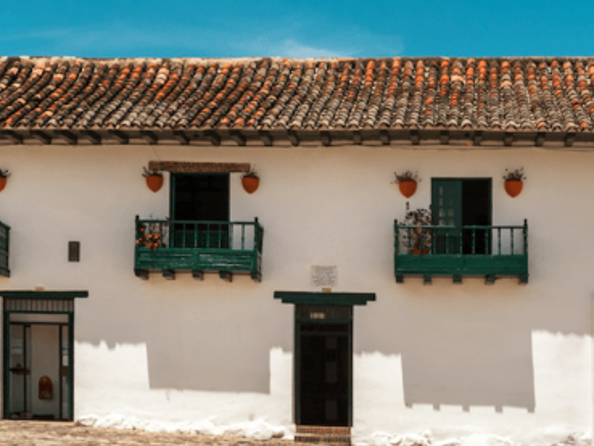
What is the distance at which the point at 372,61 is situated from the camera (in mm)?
15427

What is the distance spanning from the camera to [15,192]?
14.1m

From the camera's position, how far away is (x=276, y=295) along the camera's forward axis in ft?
44.3

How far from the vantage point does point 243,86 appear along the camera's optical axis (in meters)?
14.8

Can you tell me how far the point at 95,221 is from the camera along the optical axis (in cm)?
1389

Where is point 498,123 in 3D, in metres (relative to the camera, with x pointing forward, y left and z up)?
(12.40, -3.29, 1.63)

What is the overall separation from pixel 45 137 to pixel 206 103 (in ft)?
9.49

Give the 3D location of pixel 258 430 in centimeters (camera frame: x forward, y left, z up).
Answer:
(1357, 66, -359)

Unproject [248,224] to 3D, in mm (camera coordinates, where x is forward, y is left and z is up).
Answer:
(13291, 823, -22)

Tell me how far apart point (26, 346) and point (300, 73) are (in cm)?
727

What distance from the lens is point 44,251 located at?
1400 cm

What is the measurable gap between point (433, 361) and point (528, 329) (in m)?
1.70

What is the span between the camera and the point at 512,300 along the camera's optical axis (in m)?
13.0

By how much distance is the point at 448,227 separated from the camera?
1241cm

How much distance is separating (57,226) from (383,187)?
19.2 ft

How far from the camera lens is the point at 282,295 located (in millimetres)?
13460

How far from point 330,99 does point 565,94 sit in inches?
168

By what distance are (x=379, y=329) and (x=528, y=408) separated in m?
2.83
